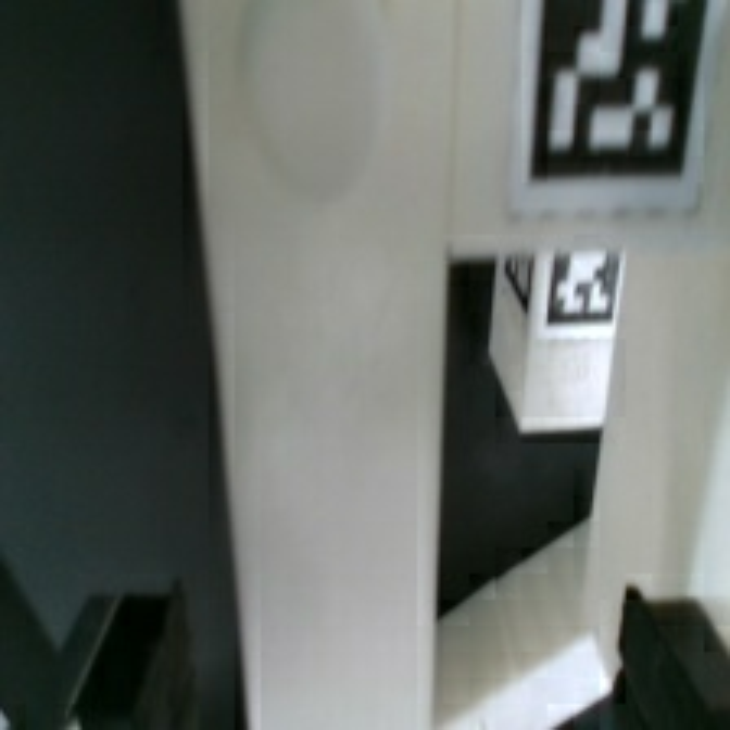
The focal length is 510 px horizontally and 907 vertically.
how far is it the large tag at pixel (620,92) to the smaller tagged block at pixel (575,321)
Measure in mm. Just the number.
106

Say the depth of the spot at (513,167). Measure in mm. Just the number.
64

Please report the distance between the lens and the spot at (448,92). Measure in mm. Just the number.
61

Which is nearest the camera out of the large tag at pixel (620,92) and the smaller tagged block at pixel (575,321)?
large tag

What is the distance between the camera and the spot at (171,373)? Measure in mm. Just the number.
181

From where the camera stands, is the spot at (66,161) or the spot at (47,461) closer?
spot at (66,161)

Give the depth of the spot at (17,363) relative to the camera. Measure in mm. Just the number.
177

What's the length of the vector from the spot at (682,125) to the spot at (66,161)? Measure in mm. Just the number.
164

